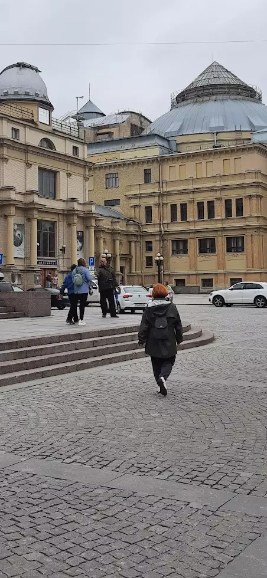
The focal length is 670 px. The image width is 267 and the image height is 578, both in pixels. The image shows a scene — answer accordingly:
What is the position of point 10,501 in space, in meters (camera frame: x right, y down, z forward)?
(-0.96, 1.64, 5.41)

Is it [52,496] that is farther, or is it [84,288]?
[84,288]

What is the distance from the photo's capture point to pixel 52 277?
5175 centimetres

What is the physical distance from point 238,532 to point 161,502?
0.74 meters

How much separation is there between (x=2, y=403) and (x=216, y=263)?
55.7 meters

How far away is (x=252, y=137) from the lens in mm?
68487

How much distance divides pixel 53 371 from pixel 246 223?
51855mm

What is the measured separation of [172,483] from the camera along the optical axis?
5.80 metres

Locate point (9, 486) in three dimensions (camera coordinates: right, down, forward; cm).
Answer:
(-103, 164, 578)

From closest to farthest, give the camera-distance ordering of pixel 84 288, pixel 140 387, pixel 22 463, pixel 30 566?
pixel 30 566 → pixel 22 463 → pixel 140 387 → pixel 84 288

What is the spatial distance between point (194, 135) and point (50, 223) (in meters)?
24.4

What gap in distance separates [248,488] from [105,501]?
1.21 m

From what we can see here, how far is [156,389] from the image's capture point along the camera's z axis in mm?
10483

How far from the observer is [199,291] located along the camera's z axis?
6363 cm

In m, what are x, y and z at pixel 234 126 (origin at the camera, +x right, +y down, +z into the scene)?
(11.20, -17.95, 72.71)

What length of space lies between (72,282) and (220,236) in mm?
47102

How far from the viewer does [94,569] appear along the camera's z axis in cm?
423

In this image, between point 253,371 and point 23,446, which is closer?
point 23,446

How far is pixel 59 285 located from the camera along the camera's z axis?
2073 inches

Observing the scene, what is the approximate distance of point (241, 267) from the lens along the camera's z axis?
62548 mm

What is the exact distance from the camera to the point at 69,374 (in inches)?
483

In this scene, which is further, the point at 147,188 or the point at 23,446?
the point at 147,188

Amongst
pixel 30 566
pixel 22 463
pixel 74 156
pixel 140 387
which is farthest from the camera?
pixel 74 156
